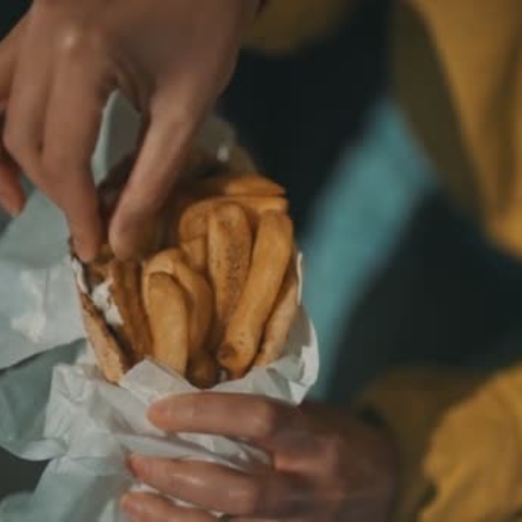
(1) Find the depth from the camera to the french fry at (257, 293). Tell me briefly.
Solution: Maybe 0.573 m.
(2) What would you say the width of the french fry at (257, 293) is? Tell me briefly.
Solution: The french fry at (257, 293): about 0.013 m.
